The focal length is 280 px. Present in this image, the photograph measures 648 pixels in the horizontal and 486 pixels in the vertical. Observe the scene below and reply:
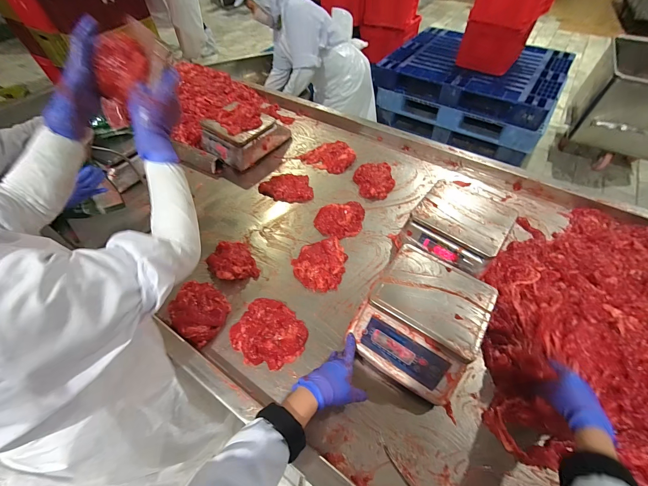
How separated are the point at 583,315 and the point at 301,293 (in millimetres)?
630

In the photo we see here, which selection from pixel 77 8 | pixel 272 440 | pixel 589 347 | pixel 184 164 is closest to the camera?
pixel 272 440

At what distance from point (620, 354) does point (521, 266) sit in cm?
24.6

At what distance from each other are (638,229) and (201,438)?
1.34m

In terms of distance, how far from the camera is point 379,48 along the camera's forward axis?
7.460 ft

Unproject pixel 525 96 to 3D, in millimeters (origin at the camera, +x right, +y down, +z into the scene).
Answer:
(1267, -922, 1765)

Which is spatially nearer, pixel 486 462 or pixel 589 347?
pixel 486 462

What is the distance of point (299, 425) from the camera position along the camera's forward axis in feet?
1.33

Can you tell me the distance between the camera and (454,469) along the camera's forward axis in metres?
0.50

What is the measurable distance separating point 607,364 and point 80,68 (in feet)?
3.64

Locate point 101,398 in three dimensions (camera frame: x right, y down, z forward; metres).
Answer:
(-0.350, 0.244, 0.442)

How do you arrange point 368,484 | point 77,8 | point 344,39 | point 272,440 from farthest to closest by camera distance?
point 77,8 > point 344,39 > point 368,484 > point 272,440

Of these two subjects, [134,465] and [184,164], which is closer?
[134,465]

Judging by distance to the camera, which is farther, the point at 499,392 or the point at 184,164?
the point at 184,164

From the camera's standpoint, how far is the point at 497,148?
193.9 centimetres

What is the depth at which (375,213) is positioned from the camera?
2.943 feet

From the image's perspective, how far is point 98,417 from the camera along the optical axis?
17.63 inches

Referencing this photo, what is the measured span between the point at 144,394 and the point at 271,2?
1607 millimetres

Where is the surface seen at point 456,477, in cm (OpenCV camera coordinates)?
(23.3, 41.2, 49.3)

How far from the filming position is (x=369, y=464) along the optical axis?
50.3 cm

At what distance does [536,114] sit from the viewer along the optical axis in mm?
1735

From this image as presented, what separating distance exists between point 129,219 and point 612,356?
1.25 metres

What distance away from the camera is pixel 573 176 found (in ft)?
7.17
